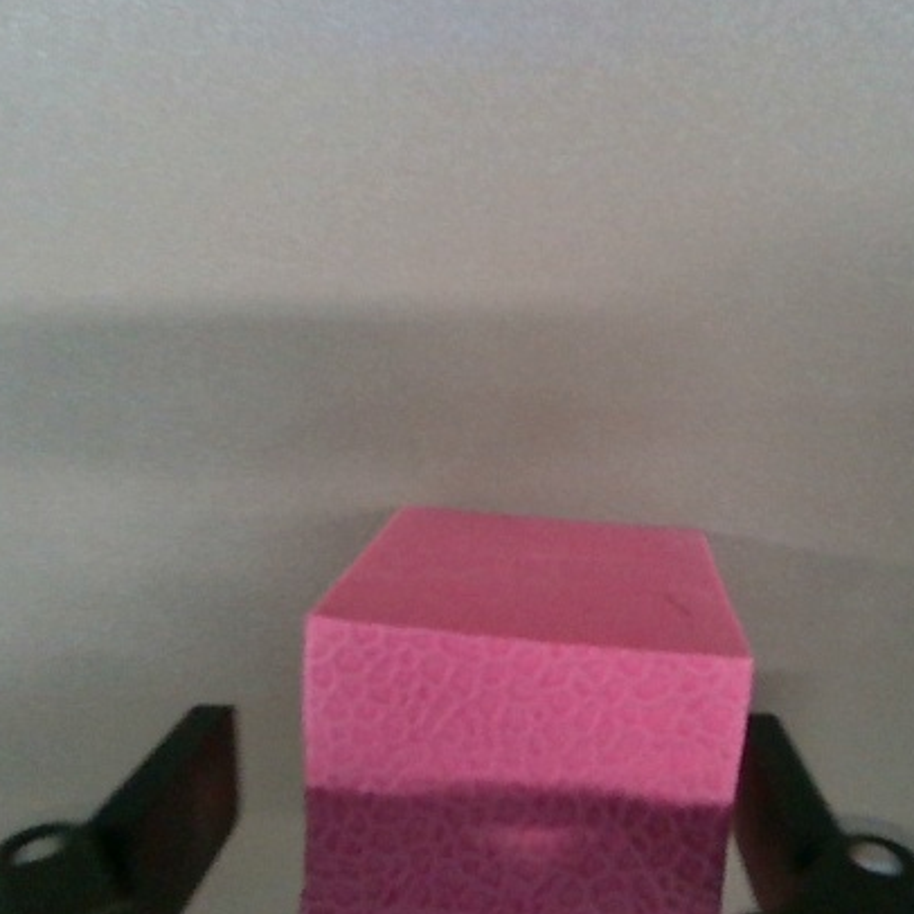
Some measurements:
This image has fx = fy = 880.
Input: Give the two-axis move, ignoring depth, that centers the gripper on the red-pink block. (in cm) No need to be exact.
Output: 1 centimetre right, then 3 centimetres up
